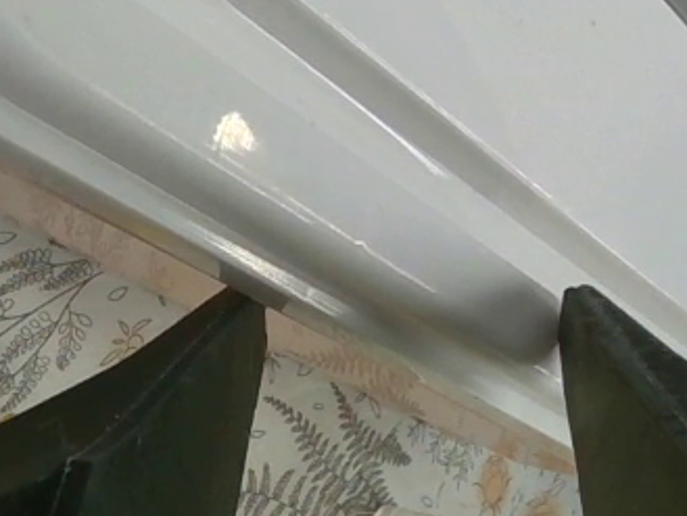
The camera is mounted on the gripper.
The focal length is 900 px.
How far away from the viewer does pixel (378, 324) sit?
Around 13.4 cm.
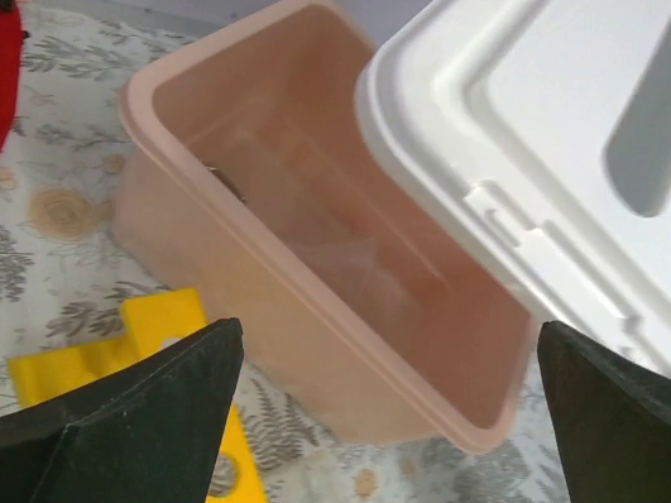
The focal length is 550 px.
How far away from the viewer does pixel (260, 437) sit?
Around 39.2 cm.
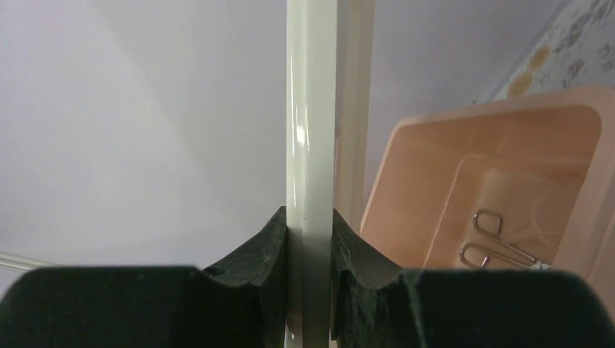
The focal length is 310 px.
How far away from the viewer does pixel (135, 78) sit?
Around 52.2 cm.
